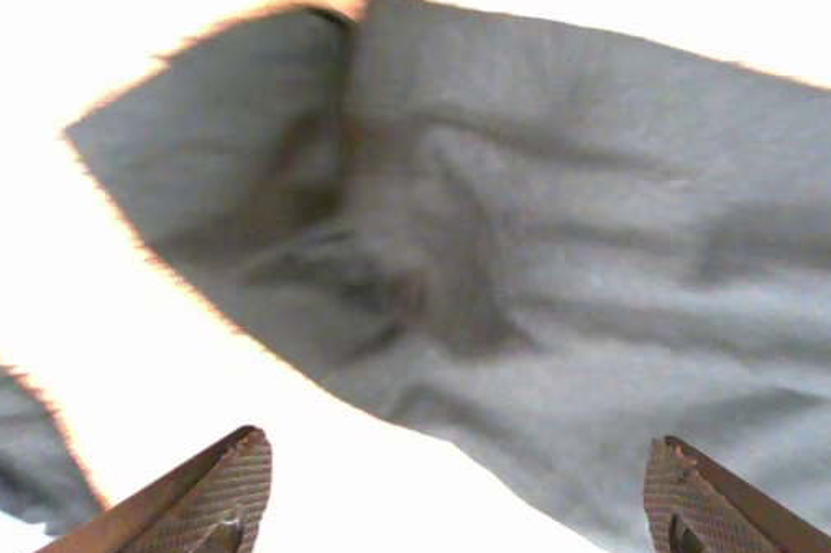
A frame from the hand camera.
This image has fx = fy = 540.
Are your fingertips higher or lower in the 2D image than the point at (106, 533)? higher
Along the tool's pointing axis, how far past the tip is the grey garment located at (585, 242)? 14.5cm
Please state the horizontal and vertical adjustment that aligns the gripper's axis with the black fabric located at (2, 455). 22.8cm to the left and 12.7cm down
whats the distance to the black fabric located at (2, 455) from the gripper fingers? 28.8cm
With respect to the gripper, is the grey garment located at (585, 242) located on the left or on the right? right
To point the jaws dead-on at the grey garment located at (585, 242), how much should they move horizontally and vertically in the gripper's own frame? 5.4cm to the right and 2.1cm down
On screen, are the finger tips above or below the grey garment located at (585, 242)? below
